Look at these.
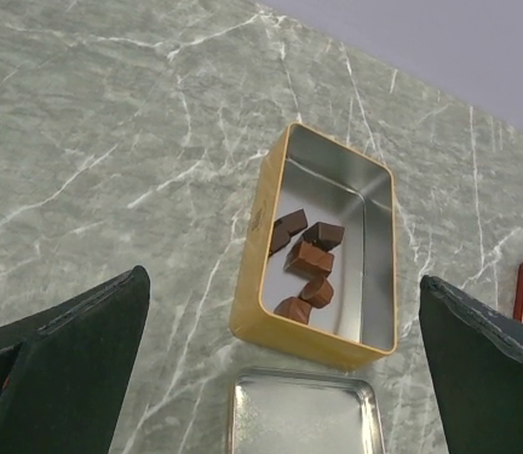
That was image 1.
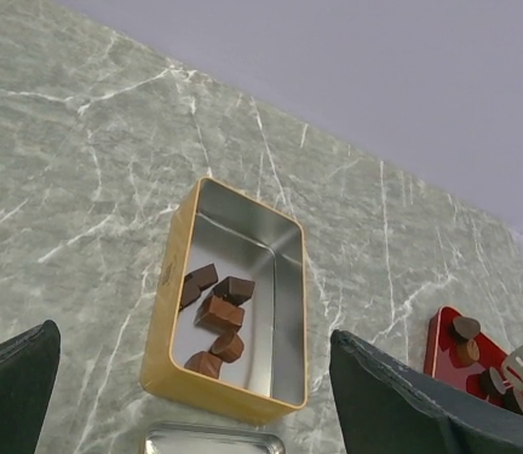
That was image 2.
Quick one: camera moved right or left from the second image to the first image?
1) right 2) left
2
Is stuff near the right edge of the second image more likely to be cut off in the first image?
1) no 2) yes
2
